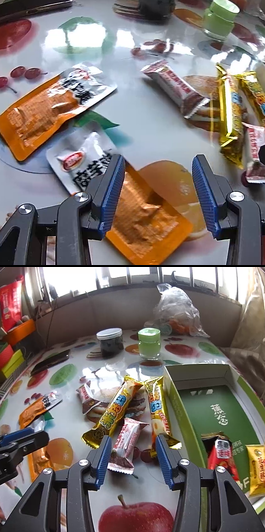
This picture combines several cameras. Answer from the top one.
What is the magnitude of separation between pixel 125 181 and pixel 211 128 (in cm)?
10.5

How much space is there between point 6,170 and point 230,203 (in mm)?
164

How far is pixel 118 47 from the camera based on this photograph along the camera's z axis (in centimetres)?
22.8

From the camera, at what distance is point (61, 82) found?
183mm

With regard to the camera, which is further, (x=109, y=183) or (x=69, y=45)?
(x=69, y=45)

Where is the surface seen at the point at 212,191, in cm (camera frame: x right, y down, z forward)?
(3.6, 2.8, 8.0)

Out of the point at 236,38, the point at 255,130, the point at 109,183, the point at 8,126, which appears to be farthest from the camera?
the point at 236,38

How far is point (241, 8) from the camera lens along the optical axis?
377mm

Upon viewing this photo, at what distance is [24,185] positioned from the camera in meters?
0.14

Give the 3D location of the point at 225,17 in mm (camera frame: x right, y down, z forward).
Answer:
(146, -184, 244)

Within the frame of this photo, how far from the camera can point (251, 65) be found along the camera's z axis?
26.6cm

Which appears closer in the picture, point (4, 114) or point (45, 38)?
point (4, 114)

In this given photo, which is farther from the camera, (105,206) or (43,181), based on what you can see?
(43,181)

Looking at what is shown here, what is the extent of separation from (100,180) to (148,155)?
2.92 inches

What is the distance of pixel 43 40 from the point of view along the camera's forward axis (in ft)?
0.71

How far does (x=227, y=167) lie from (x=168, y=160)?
0.06 m

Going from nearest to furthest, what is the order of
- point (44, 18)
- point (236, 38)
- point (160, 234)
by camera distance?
point (160, 234) → point (44, 18) → point (236, 38)

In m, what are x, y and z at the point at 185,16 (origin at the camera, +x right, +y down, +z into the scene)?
(0.096, -0.216, 0.305)

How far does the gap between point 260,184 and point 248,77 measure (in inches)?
5.59

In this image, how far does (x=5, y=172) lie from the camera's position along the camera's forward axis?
138mm

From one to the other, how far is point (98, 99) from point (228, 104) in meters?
0.13

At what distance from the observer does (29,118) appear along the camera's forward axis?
6.21 inches

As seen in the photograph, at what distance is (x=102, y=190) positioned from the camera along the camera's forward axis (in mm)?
89
